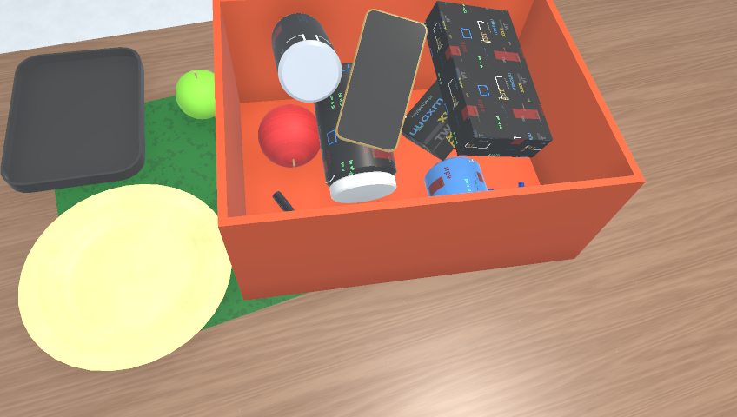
Is the gap between the camera and the can near (305, 58) smaller than 27 in?
(A) No (B) Yes
B
The point at (357, 64) — depth?
(A) 14.9 in (B) 22.2 in (C) 10.0 in (D) 33.2 in
B
How far into the scene is the plate near (123, 277), counting from the camera?
(A) 23.5 in (B) 49.9 in
A
